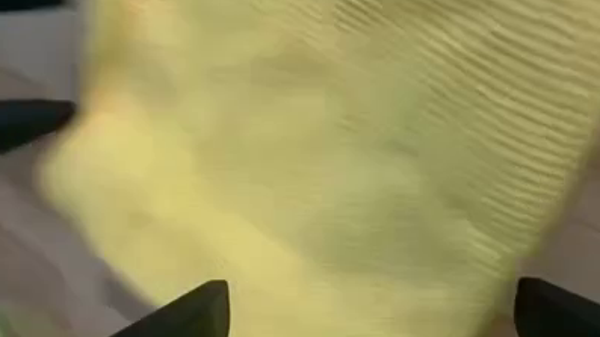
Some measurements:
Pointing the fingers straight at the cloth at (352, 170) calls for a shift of 0.4 centimetres to the left and 2.0 centimetres up.
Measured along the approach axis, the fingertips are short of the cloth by 3.5 centimetres.
